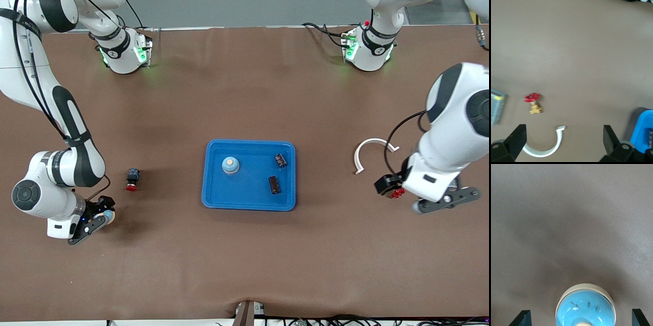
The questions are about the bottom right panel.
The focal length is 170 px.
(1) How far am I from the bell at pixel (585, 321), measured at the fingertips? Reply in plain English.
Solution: The separation between the fingertips and the bell at pixel (585, 321) measures 15 mm.
